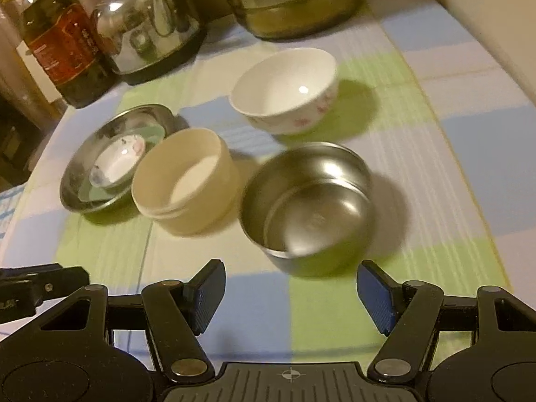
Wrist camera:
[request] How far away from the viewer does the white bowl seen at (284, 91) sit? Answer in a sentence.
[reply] The distance from the camera to the white bowl seen at (284, 91) is 41.5 cm.
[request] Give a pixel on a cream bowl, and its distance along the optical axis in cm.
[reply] (185, 180), 41.7 cm
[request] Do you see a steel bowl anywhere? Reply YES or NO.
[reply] YES
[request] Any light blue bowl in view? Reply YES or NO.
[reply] NO
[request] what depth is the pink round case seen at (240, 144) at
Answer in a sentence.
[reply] The camera can't see the pink round case from here.
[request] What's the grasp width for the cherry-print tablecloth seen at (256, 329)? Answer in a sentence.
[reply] I can't see the cherry-print tablecloth here.
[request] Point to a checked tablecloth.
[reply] (454, 142)
